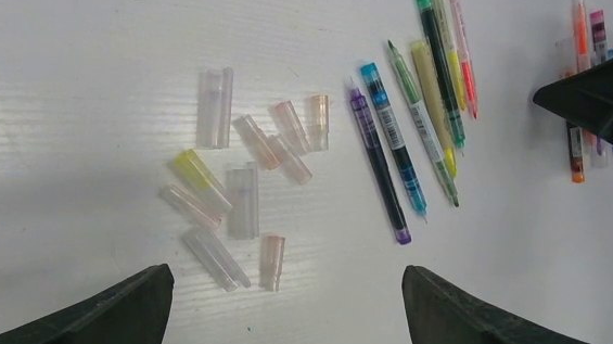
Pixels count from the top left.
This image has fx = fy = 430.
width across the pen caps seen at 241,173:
15 millimeters
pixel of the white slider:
can't see any white slider
